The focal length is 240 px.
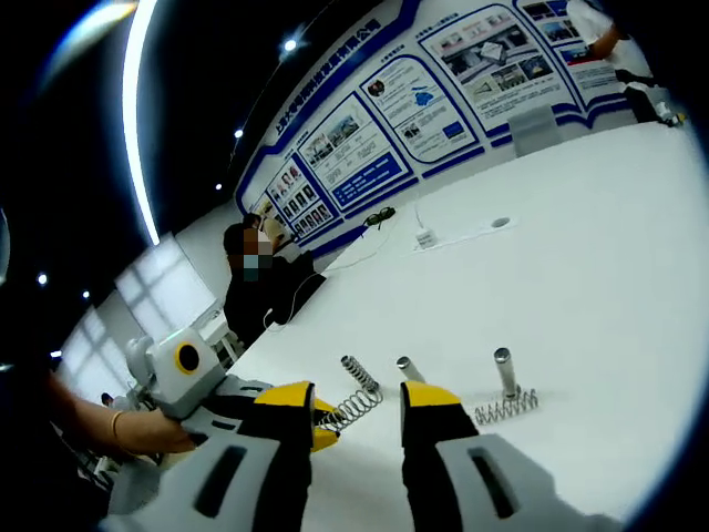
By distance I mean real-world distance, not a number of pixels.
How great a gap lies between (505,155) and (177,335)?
7.413 feet

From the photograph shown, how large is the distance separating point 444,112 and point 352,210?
1.69 metres

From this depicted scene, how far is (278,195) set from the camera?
3494 mm

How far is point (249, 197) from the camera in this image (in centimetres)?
398.1

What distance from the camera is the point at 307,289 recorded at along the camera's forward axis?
30.16 inches

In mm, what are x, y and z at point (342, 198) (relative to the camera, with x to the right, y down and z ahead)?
(-203, -966, 2888)

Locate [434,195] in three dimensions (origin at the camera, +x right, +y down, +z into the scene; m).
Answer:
(0.330, -0.340, 0.932)

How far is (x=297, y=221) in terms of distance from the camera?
3.67 metres

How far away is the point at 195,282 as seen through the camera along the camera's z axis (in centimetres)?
373.5

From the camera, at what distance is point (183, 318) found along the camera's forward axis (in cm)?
345.6

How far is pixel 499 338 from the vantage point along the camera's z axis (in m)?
0.20

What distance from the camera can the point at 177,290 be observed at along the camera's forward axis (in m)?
3.47

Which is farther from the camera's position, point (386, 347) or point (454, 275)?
point (454, 275)

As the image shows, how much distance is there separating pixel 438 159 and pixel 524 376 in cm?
222.0

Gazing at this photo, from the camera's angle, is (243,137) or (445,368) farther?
(243,137)

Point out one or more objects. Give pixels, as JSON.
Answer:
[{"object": "held spring", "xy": [349, 411]}]

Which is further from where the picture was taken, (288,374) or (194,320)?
(194,320)

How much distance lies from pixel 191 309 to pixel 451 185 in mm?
4625
